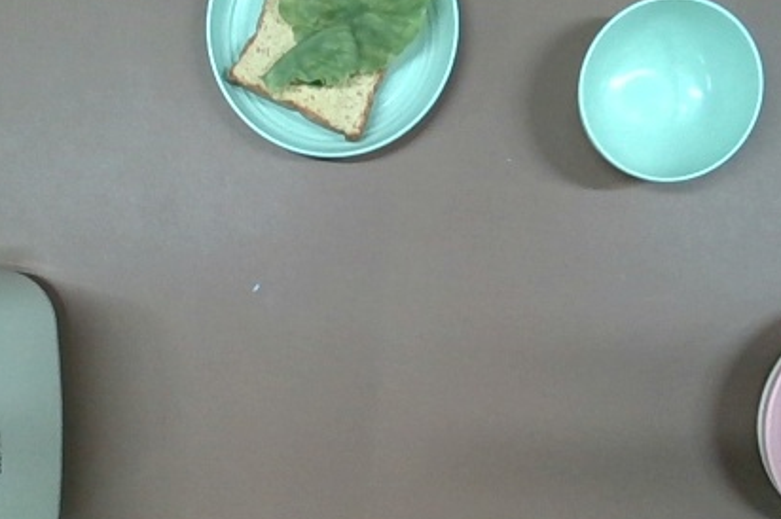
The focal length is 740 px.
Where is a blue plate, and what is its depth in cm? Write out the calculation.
Position in the image: (414, 84)
Opposite edges: (207, 27), (457, 27)
Size in the image = 457 - 207 = 250 px
Actual size ~ 19.7 cm
Depth = focal length * actual size / size in the image = 740 * 19.7 / 250 = 58.3 cm
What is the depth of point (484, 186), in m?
0.60
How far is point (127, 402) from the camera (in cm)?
63.9
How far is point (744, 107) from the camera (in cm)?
55.3
